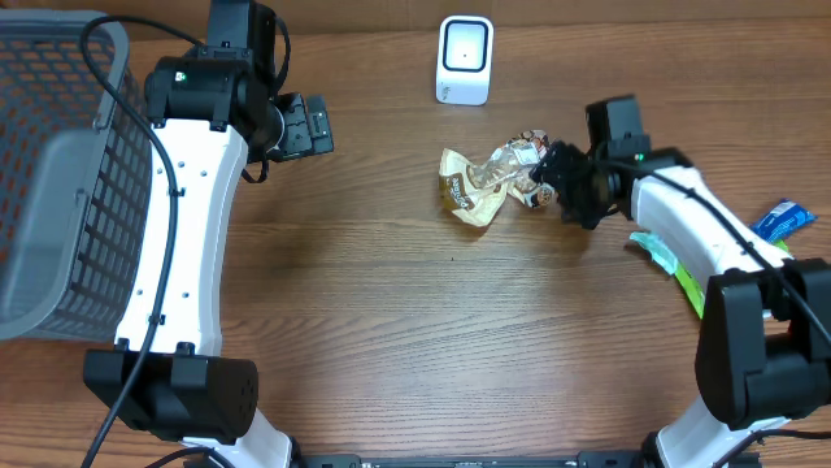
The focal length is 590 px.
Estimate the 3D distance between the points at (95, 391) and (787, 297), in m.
0.54
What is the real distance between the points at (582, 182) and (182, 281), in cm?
52.0
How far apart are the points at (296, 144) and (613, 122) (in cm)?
36.3
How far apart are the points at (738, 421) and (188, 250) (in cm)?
44.3
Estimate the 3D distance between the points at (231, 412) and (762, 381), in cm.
41.1
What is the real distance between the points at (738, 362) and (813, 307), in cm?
7.0
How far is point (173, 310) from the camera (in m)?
0.42
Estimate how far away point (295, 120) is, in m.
0.65
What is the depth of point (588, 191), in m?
0.76
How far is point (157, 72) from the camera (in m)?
0.47
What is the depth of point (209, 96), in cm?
46.1
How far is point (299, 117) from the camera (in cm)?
64.9
